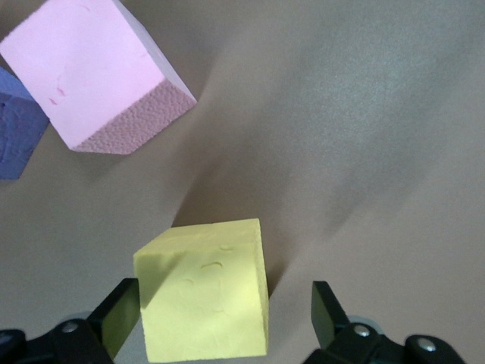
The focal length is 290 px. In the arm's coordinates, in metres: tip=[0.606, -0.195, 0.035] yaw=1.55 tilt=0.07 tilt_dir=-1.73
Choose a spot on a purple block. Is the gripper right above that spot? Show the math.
Purple block: pixel (24, 121)
Spot straight below the gripper: (226, 296)
Offset right in the picture ≈ -0.132 m
Offset up in the picture ≈ 0.103 m
Picture right, in the arm's axes = (cos(yaw), sin(yaw)) = (cos(1.55), sin(1.55)) = (0.021, 1.000)
Picture up, in the arm's axes = (-sin(yaw), cos(yaw)) = (-1.000, 0.021)
Move = offset right × picture right + offset up × picture up = -0.132 × (0.021, 1.000) + 0.103 × (-1.000, 0.021) = (-0.106, -0.130) m
Goal = tip + move = (0.606, -0.195) + (-0.106, -0.130) = (0.500, -0.325) m
Length of the move = √((-0.106)² + (-0.130)²) = 0.168 m
Lined up (within 0.02 m)? 0.168 ≥ 0.02, so no
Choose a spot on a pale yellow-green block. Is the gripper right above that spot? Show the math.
Pale yellow-green block: pixel (201, 274)
Spot straight below the gripper: (226, 296)
Offset right in the picture ≈ -0.009 m
Offset up in the picture ≈ 0.020 m
Picture right, in the arm's axes = (cos(yaw), sin(yaw)) = (cos(1.55), sin(1.55)) = (0.021, 1.000)
Picture up, in the arm's axes = (-sin(yaw), cos(yaw)) = (-1.000, 0.021)
Move = offset right × picture right + offset up × picture up = -0.009 × (0.021, 1.000) + 0.020 × (-1.000, 0.021) = (-0.020, -0.009) m
Goal = tip + move = (0.606, -0.195) + (-0.020, -0.009) = (0.586, -0.204) m
Length of the move = √((-0.020)² + (-0.009)²) = 0.022 m
Lined up (within 0.02 m)? 0.022 ≥ 0.02, so no
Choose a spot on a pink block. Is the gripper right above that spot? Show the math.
Pink block: pixel (88, 62)
Spot straight below the gripper: (226, 296)
Offset right in the picture ≈ -0.062 m
Offset up in the picture ≈ 0.124 m
Picture right, in the arm's axes = (cos(yaw), sin(yaw)) = (cos(1.55), sin(1.55)) = (0.021, 1.000)
Picture up, in the arm's axes = (-sin(yaw), cos(yaw)) = (-1.000, 0.021)
Move = offset right × picture right + offset up × picture up = -0.062 × (0.021, 1.000) + 0.124 × (-1.000, 0.021) = (-0.125, -0.059) m
Goal = tip + move = (0.606, -0.195) + (-0.125, -0.059) = (0.481, -0.254) m
Length of the move = √((-0.125)² + (-0.059)²) = 0.138 m
Lined up (within 0.02 m)? 0.138 ≥ 0.02, so no
